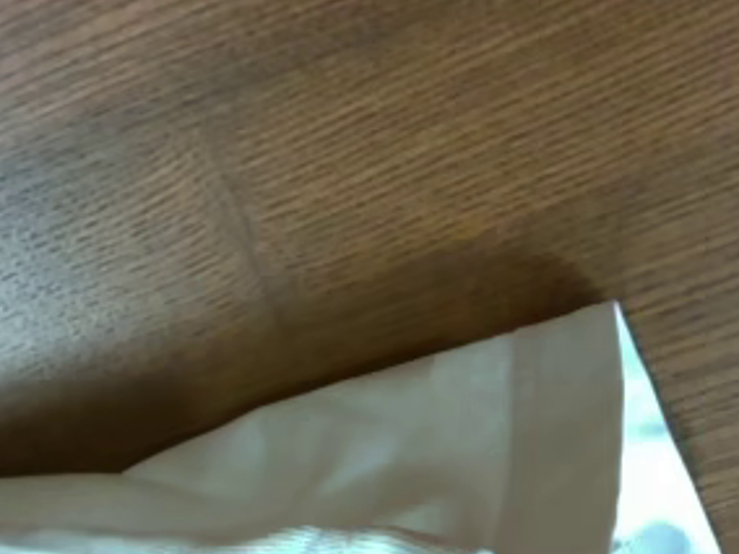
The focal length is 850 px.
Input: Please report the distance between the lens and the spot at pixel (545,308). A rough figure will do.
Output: 8 inches from the camera.
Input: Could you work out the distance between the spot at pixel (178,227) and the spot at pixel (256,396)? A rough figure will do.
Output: Close to 2 inches.
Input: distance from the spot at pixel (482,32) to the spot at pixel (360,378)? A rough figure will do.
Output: I get 3 inches.
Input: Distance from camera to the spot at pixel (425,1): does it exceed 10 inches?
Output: no
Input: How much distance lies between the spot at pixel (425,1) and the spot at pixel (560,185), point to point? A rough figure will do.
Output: About 2 inches.
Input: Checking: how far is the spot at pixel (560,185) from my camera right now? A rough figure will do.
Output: Maybe 8 inches.
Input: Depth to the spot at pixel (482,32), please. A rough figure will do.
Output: Roughly 8 inches.
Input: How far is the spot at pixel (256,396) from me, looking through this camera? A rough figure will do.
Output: I'd say 9 inches.
